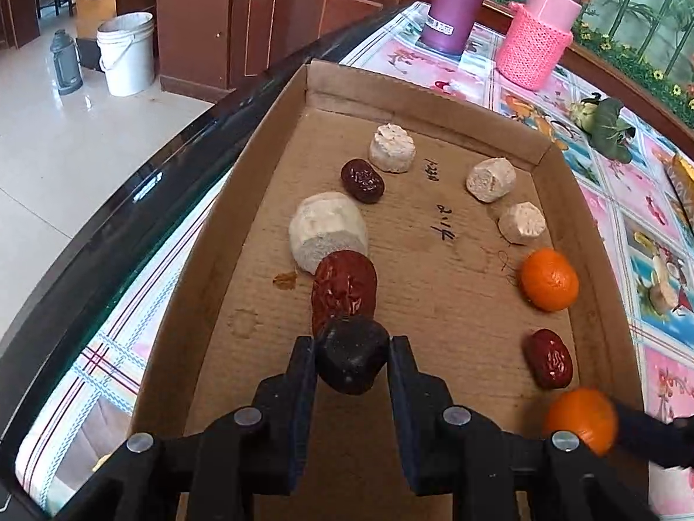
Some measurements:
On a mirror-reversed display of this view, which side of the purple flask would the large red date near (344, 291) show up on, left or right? right
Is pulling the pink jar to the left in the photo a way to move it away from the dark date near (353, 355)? no
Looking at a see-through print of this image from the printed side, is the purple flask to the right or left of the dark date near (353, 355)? right
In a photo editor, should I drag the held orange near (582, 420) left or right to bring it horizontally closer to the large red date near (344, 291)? left
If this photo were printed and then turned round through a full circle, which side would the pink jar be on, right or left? right
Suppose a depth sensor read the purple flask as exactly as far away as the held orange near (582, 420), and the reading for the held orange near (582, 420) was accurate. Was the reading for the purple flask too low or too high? too low
